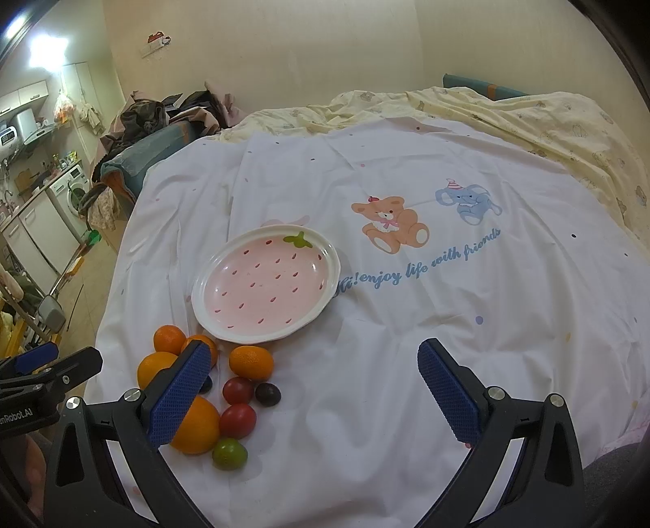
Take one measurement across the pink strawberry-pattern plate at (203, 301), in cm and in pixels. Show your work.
True size ≈ 19.6 cm
Opposite edges: (197, 320), (334, 249)
Size in the image = √((334 - 197)² + (320 - 249)²) = 154 px
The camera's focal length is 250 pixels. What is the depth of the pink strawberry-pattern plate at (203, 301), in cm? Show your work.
Depth = focal length × true size / size in the image = 250 × 19.6 / 154 = 31.8 cm
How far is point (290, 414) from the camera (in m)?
0.206
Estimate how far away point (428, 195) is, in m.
0.401
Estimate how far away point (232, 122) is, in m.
1.132
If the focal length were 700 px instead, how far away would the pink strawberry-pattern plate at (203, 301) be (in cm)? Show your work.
Depth = focal length × true size / size in the image = 700 × 19.6 / 154 = 89.1 cm
